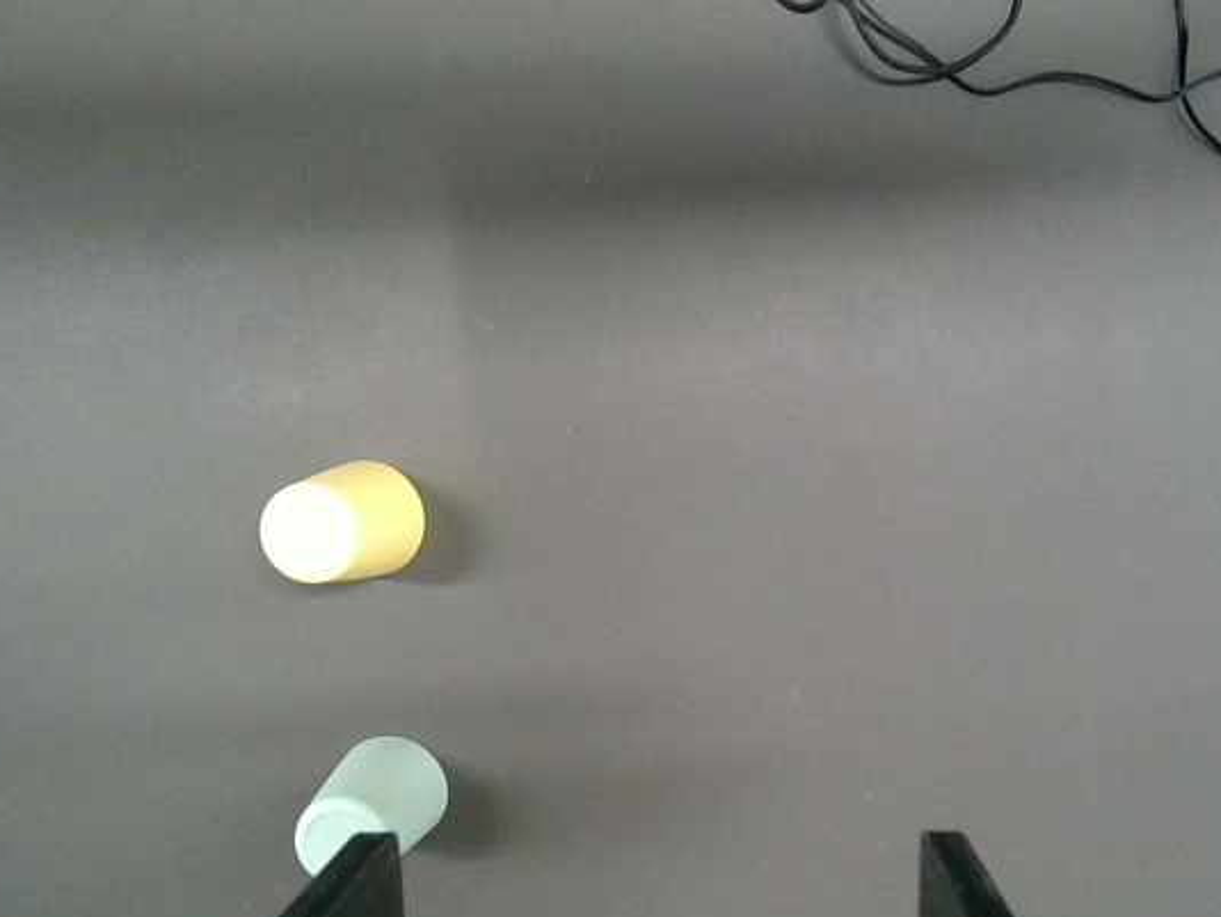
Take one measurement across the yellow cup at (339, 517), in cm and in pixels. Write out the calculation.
Real span ≈ 6.4 cm
Edge pixels: (324, 471), (359, 577)
Span in pixels = √((359 - 324)² + (577 - 471)²) = 112 px
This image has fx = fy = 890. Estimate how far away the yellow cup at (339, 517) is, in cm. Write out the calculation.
Distance from the camera = focal length · real span / span in pixels = 890 · 6.4 / 112 = 50.9 cm
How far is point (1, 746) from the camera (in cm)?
59.4
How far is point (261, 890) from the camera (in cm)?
60.9
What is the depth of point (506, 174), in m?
0.548
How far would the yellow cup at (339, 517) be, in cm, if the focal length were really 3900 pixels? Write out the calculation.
Distance from the camera = focal length · real span / span in pixels = 3900 · 6.4 / 112 = 222.9 cm
